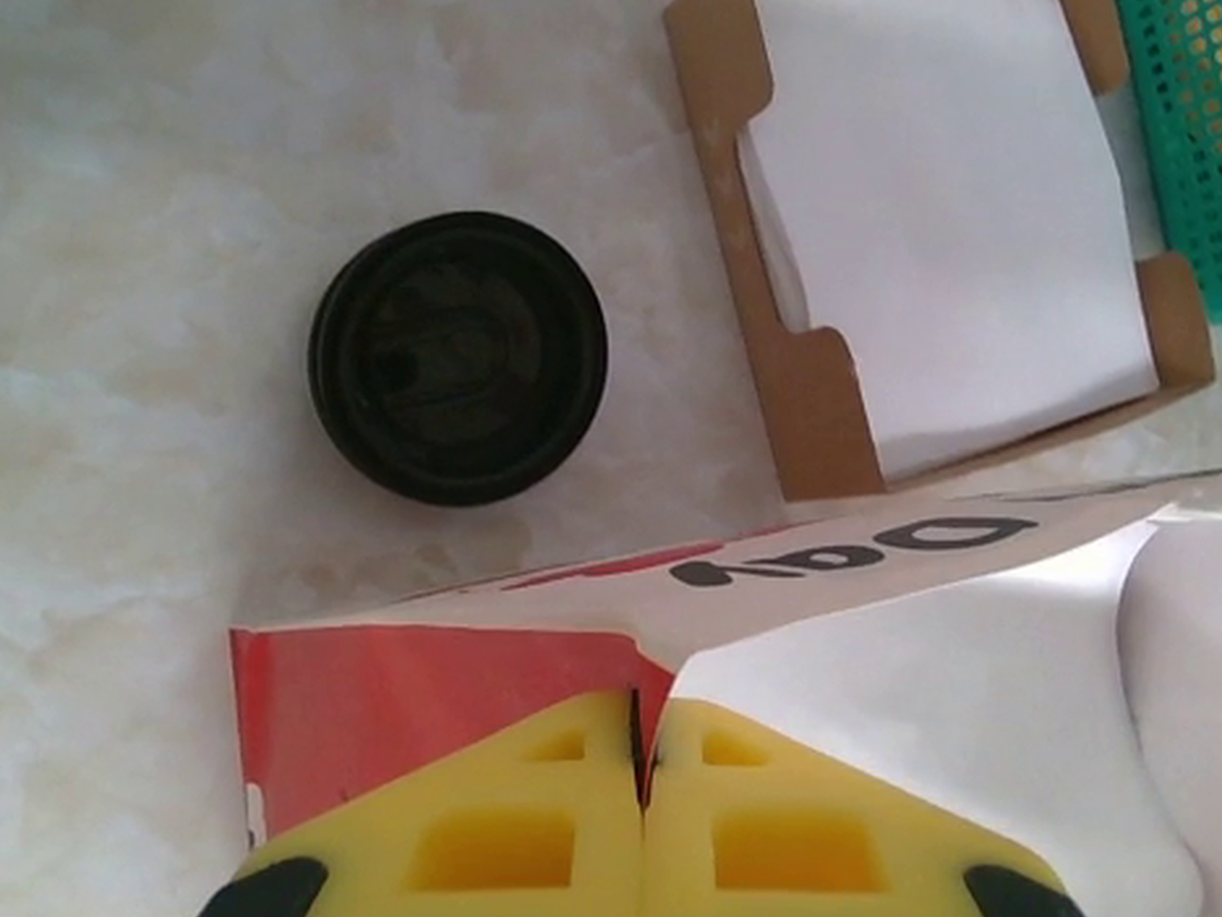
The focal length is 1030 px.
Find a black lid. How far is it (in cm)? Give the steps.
Pixel: (460, 340)
Opposite edges: (354, 464), (564, 253)
Apparent size = sqrt((564 - 354)**2 + (464 - 253)**2) = 298 px
Physical size ~ 9.0 cm
Depth = focal length * physical size / apparent size = 1030 * 9.0 / 298 = 31.1 cm
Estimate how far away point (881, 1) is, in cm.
42.4
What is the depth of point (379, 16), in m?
0.354
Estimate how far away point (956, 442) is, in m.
0.404
